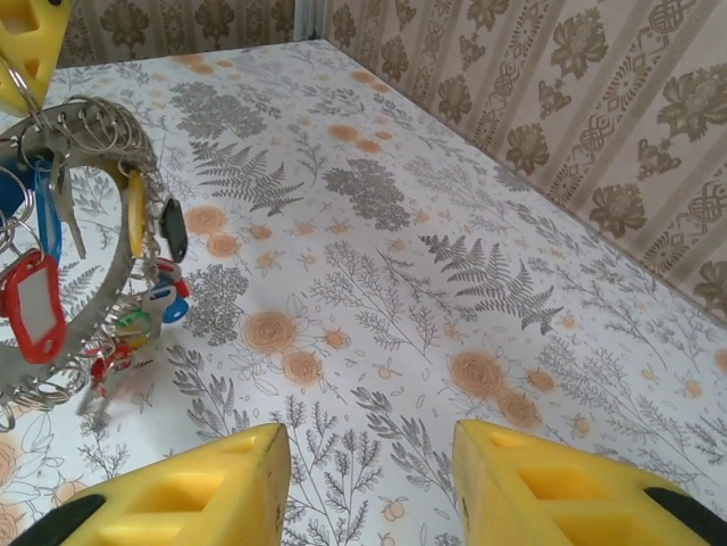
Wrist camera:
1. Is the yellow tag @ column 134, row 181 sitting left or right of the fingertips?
Hmm, left.
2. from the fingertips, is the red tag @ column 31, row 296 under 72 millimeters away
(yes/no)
No
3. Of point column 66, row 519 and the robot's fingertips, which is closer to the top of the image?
The robot's fingertips are closer to the top edge than point column 66, row 519.
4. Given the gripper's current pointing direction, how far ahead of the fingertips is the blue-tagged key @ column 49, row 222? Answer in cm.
8.9 centimeters more.
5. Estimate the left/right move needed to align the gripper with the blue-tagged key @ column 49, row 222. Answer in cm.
For the blue-tagged key @ column 49, row 222: 12.0 centimeters to the left.
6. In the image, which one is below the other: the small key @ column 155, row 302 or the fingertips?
The fingertips appear below the small key @ column 155, row 302 in the image.
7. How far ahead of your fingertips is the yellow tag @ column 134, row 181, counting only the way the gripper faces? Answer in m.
0.137 meters or so.
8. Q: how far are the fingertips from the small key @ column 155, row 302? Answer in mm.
About 224 millimeters.
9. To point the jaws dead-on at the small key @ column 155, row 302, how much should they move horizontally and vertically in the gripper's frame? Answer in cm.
The sideways and vertical offset from the gripper's axis to the small key @ column 155, row 302 is 13.1 centimeters to the left and 6.0 centimeters down.
